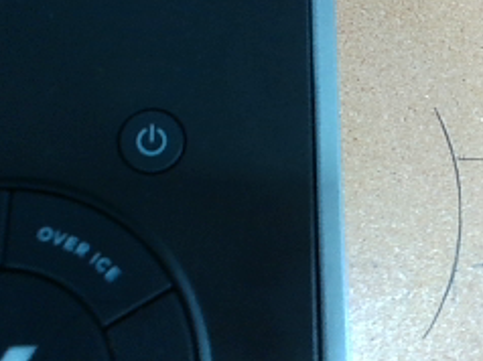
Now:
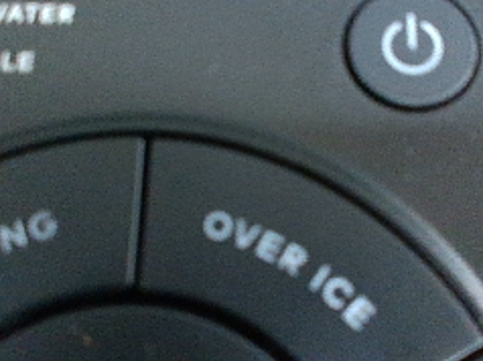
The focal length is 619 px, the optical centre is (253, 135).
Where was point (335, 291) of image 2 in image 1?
[102, 263]
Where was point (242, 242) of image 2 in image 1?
[57, 241]
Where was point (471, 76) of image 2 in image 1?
[180, 156]
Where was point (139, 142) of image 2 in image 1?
[6, 193]
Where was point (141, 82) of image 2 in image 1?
[8, 160]
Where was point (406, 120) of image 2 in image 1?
[146, 179]
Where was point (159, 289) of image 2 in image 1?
[14, 265]
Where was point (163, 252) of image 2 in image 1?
[17, 247]
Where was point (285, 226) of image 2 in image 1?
[79, 233]
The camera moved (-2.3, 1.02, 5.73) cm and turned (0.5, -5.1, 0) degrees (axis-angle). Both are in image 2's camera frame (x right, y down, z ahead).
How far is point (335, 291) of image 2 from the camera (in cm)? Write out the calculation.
In image 1: (102, 263)
Lens distortion: small
Without the rotation = (102, 263) rotated by (-0.5, 5.1, 0) degrees = (159, 266)
Parallax in x = 159 − 335 = -176 px
Pixels from centre = 159 − 253 = -94 px
Depth = (focal length × move right − pixels from centre × move ahead) / parallax = (619 × (-2.3) − (-94) × 5.73) / (-176) = (-1423.7 − (-538.62)) / (-176) = -885.08 / (-176) = 5.0 cm
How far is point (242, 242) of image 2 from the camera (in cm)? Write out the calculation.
In image 1: (57, 241)
Lens distortion: small
Without the rotation = (57, 241) rotated by (-0.5, 5.1, 0) degrees = (116, 244)
Parallax in x = 116 − 242 = -126 px
Pixels from centre = 116 − 253 = -137 px
Depth = (focal length × move right − pixels from centre × move ahead) / parallax = (619 × (-2.3) − (-137) × 5.73) / (-126) = (-1423.7 − (-785.01)) / (-126) = -638.69 / (-126) = 5.1 cm
